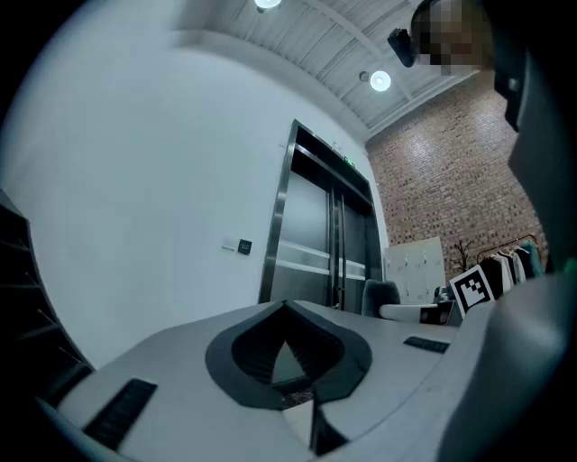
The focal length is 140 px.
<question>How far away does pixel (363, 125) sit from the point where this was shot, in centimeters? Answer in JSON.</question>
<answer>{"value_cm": 324.8}</answer>
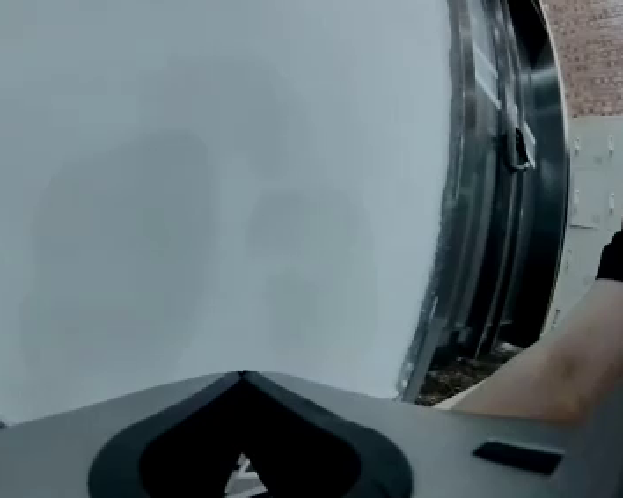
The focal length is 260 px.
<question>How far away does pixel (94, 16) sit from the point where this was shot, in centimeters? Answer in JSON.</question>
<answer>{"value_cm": 17.0}</answer>
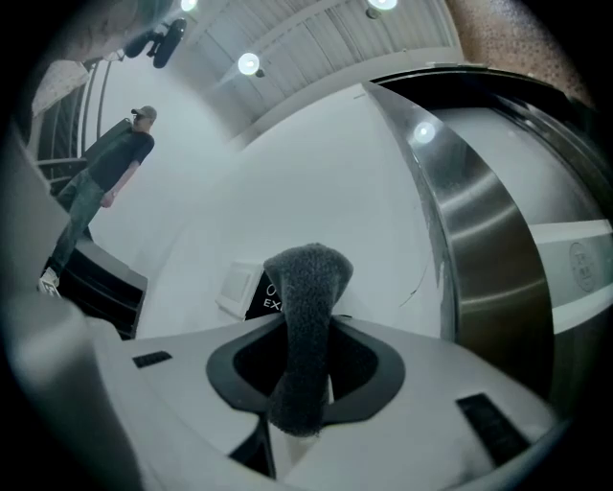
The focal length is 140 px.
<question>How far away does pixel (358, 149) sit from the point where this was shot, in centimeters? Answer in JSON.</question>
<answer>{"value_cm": 24.5}</answer>
